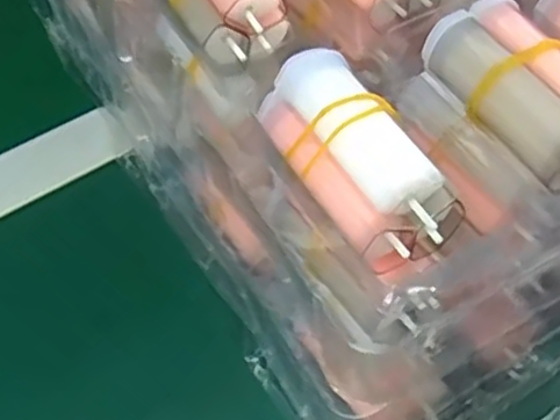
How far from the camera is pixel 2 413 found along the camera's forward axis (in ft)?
1.069

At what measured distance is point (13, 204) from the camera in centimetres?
37.5

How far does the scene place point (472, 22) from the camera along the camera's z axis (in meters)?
0.229

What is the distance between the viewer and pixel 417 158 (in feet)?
0.661

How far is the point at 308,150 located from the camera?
21.8cm

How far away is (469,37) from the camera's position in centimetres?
22.6

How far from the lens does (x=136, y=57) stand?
270 millimetres

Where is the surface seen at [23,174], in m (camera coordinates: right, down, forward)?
(-0.127, -0.018, 0.387)

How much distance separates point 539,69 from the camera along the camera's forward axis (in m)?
0.217

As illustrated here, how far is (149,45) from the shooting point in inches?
10.56
